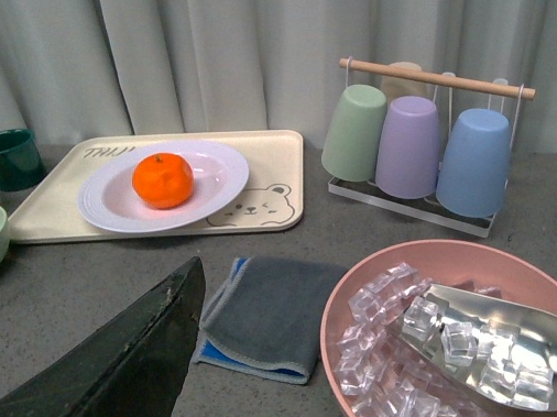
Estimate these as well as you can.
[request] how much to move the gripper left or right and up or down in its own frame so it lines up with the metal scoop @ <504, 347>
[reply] right 0.110 m and down 0.197 m
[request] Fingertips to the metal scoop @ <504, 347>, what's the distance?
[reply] approximately 0.261 m
